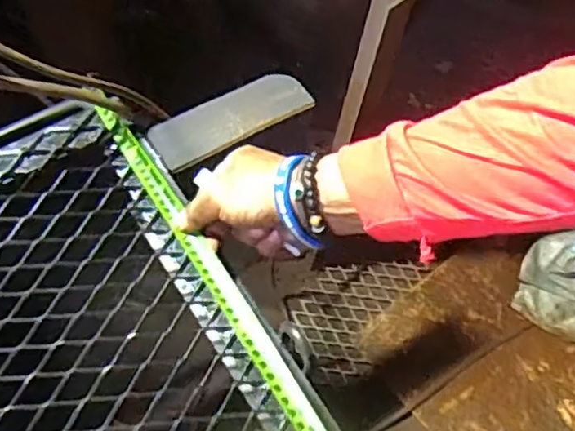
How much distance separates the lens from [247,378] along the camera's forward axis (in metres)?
0.50

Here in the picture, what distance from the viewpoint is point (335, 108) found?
4.301ft

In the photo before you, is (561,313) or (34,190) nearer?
(34,190)

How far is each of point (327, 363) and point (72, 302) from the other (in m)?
0.62

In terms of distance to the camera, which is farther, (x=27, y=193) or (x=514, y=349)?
(x=514, y=349)

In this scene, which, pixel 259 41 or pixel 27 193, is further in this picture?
pixel 259 41

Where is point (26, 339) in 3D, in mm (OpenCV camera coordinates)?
(-201, 95, 497)

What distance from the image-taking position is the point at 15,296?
0.52 metres

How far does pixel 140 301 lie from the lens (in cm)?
51.6

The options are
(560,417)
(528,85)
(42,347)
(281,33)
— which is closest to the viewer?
(528,85)

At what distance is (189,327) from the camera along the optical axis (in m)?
0.51

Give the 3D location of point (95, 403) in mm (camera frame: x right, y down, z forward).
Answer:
(-142, 140, 479)

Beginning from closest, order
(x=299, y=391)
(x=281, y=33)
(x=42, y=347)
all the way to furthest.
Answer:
(x=299, y=391) → (x=42, y=347) → (x=281, y=33)

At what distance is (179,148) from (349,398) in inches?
23.39

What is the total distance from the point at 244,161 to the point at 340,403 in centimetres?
65.5

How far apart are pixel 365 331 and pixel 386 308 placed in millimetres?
57

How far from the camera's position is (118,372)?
491mm

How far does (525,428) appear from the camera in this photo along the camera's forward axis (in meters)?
1.01

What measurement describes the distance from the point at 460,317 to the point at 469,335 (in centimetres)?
3.3

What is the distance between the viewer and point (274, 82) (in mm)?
629

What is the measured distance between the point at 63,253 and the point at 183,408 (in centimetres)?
16.6

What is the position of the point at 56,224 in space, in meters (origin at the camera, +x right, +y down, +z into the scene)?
(-0.196, 0.007, 0.549)

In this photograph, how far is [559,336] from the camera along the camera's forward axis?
1.10m
